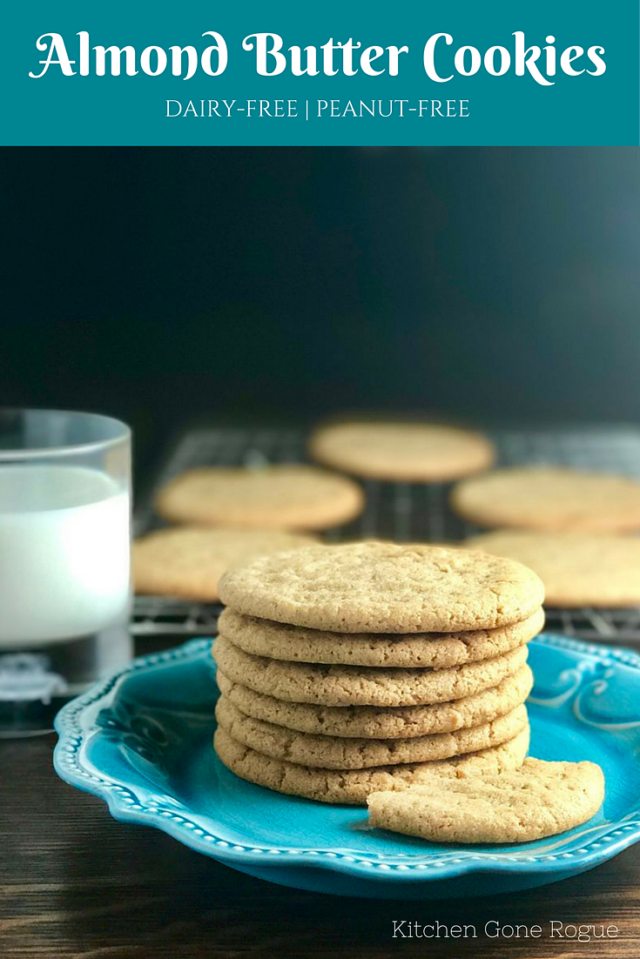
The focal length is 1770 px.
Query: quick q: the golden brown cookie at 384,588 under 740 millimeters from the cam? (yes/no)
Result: yes
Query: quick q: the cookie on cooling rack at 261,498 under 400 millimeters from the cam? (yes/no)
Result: no
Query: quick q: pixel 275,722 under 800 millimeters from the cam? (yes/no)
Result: yes
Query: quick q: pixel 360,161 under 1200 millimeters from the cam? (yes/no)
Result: yes
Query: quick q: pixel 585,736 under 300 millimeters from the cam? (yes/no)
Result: no
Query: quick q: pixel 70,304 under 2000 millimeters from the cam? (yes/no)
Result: yes
